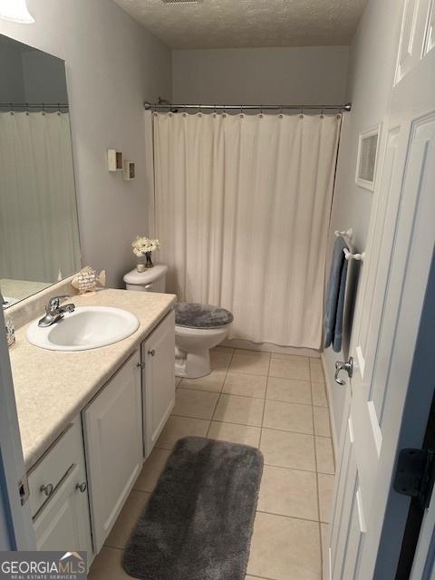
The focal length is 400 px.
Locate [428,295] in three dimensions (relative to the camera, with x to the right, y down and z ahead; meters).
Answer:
(0.32, 0.01, 0.60)

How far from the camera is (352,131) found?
8.13ft

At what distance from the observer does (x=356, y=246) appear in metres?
1.97

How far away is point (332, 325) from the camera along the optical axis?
6.57ft

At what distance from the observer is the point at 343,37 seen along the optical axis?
293cm

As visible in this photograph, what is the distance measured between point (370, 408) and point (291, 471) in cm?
130

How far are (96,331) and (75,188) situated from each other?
795 mm

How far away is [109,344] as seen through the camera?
5.07ft

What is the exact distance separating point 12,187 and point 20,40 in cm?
60

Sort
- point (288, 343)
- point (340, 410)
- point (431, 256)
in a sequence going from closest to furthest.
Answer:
point (431, 256)
point (340, 410)
point (288, 343)

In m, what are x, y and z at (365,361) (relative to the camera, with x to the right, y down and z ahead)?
(0.41, 0.20, 1.10)

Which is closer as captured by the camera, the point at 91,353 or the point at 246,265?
the point at 91,353

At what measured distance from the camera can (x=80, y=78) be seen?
81.4 inches

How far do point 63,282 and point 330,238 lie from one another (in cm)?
196

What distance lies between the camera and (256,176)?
2.99m

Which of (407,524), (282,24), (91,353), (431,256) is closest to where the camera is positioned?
(431,256)

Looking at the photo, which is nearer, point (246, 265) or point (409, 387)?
point (409, 387)

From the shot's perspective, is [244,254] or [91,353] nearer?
[91,353]

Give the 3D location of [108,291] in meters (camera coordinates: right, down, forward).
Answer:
(-0.61, 0.01, 2.21)

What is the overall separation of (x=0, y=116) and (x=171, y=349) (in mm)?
1336

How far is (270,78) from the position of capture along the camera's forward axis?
3344 mm

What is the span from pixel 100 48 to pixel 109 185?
748 mm

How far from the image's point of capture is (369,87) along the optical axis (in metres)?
2.00
